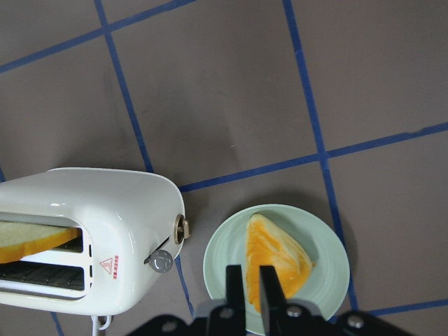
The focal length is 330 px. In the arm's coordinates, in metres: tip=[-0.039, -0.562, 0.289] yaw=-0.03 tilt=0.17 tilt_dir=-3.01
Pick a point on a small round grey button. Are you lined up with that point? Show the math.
Small round grey button: at (162, 260)
Going straight down, the gripper lands at: (270, 179)
Error right in the image: about -0.105 m
Error up in the image: about -0.058 m
Image right, in the arm's axes = (cos(yaw), sin(yaw)) = (cos(-0.03), sin(-0.03)) = (1.000, -0.030)
Image up, in the arm's axes = (-sin(yaw), cos(yaw)) = (0.030, 1.000)
Move = error right * image right + error up * image up = -0.105 * (1.000, -0.030) + (-0.058) * (0.030, 1.000) = (-0.107, -0.055) m
Goal = tip + move = (-0.039, -0.562) + (-0.107, -0.055) = (-0.146, -0.617) m
Distance to move = sqrt((-0.107)^2 + (-0.055)^2) = 0.120 m
Lined up (within 0.02 m)? 0.120 >= 0.02, so no
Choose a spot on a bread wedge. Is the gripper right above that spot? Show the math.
Bread wedge: at (276, 258)
Going straight down, the gripper lands at: (270, 179)
Error right in the image: about 0.009 m
Error up in the image: about -0.095 m
Image right, in the arm's axes = (cos(yaw), sin(yaw)) = (cos(-0.03), sin(-0.03)) = (1.000, -0.030)
Image up, in the arm's axes = (-sin(yaw), cos(yaw)) = (0.030, 1.000)
Move = error right * image right + error up * image up = 0.009 * (1.000, -0.030) + (-0.095) * (0.030, 1.000) = (0.006, -0.095) m
Goal = tip + move = (-0.039, -0.562) + (0.006, -0.095) = (-0.033, -0.657) m
Distance to move = sqrt(0.006^2 + (-0.095)^2) = 0.095 m
Lined up (within 0.02 m)? 0.095 >= 0.02, so no
